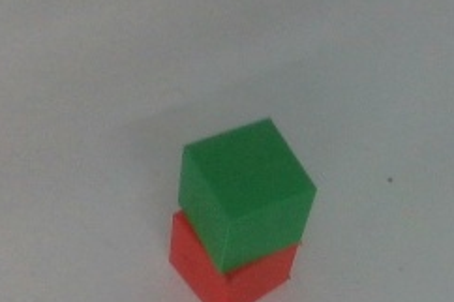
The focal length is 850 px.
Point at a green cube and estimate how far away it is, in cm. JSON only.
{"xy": [248, 190], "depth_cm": 41.2}
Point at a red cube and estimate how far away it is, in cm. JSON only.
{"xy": [231, 291], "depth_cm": 46.0}
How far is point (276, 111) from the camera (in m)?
0.594
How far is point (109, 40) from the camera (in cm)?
60.3
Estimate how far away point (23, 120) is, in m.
0.544
